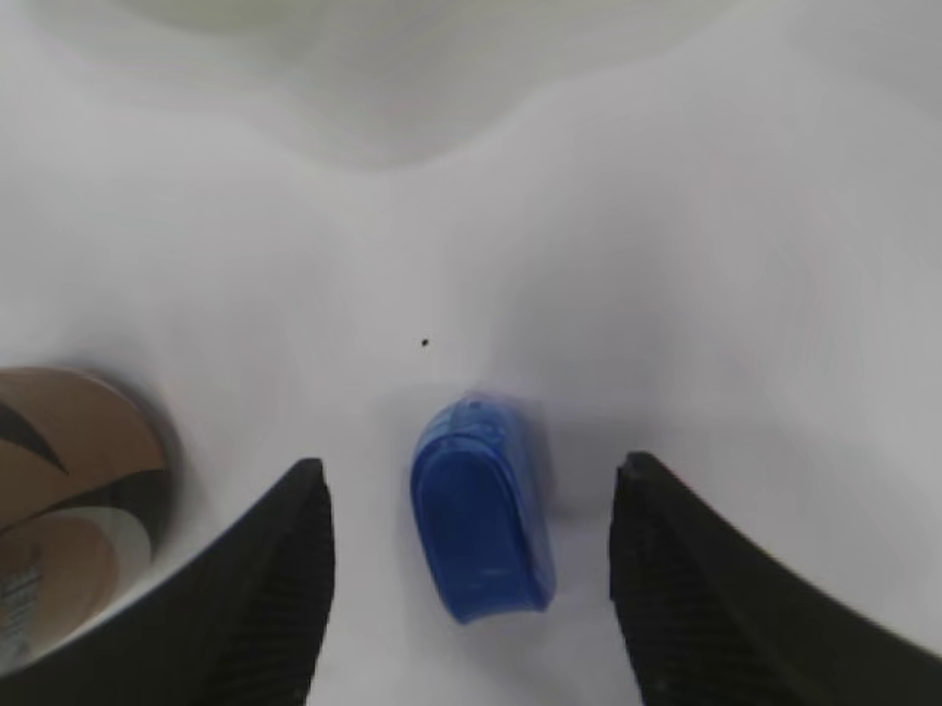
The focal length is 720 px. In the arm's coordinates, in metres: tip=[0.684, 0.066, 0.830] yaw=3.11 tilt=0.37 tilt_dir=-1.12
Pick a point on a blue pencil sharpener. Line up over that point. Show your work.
Blue pencil sharpener: at (482, 505)
Spot straight below the gripper: (467, 474)
Offset right in the image ≈ 0.002 m
Offset up in the image ≈ -0.005 m
Image right, in the arm's axes = (cos(yaw), sin(yaw)) = (cos(3.11), sin(3.11)) = (-1.000, 0.032)
Image up, in the arm's axes = (-sin(yaw), cos(yaw)) = (-0.032, -1.000)
Move = offset right · image right + offset up · image up = 0.002 · (-1.000, 0.032) + (-0.005) · (-0.032, -1.000) = (-0.002, 0.005) m
Target = tip + move = (0.684, 0.066) + (-0.002, 0.005) = (0.682, 0.071) m
Length of the move = √((-0.002)² + 0.005²) = 0.005 m
Already lined up (within 0.02 m)? 0.005 < 0.02, so yes
